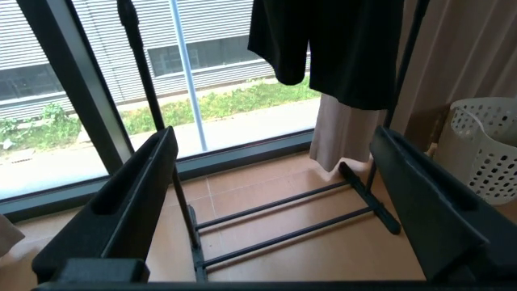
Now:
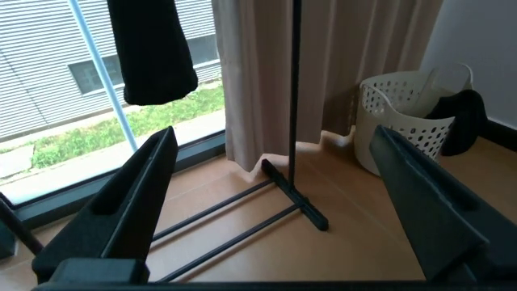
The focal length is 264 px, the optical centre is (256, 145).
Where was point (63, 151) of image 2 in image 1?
[134, 126]
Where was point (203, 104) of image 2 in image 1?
[262, 98]
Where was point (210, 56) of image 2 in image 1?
hidden
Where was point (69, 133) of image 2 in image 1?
[140, 110]
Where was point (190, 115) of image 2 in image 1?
[247, 107]
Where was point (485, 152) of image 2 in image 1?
out of view
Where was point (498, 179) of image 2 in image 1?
out of view
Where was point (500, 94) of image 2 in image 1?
out of view
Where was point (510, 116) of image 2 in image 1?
out of view
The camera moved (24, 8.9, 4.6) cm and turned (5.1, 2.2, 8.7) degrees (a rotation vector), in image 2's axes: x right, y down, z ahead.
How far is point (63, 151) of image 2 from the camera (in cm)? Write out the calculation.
Match in image 1: (134, 126)
Lens distortion: small
With the camera's turn undone = (134, 126) rotated by (-5.1, -2.2, -8.7) degrees = (122, 169)
Shift in x = 122 - 63 = 59 px
Pixels from centre = 122 - 256 = -134 px
Depth = (focal length * move right - pixels from centre * move ahead) / shift = (264 * 24 - (-134) * 4.6) / 59 = (6336 - (-616.4)) / 59 = 6952.4 / 59 = 117.8 cm
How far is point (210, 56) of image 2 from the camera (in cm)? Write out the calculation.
Match in image 1: hidden, so can't triangulate
Depth: about 124.5 cm
